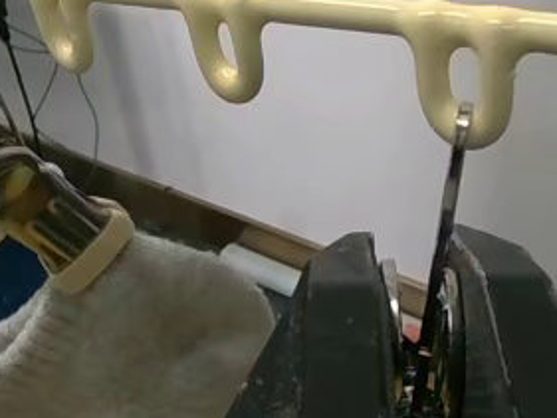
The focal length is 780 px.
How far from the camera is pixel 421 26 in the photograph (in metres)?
0.111

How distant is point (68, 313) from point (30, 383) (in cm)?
1.5

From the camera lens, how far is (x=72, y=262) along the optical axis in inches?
5.78

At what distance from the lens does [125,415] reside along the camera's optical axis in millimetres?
163

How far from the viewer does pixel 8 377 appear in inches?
5.87

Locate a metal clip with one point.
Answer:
(454, 177)

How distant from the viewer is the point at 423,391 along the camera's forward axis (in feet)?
0.316

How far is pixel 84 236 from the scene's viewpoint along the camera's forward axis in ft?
0.482

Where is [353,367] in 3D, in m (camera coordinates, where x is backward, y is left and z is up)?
(-0.070, -0.007, -0.014)

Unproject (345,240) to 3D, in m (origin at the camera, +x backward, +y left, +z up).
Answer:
(-0.096, -0.008, -0.004)

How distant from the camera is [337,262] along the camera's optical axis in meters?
0.089

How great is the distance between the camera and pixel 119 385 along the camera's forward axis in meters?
0.160
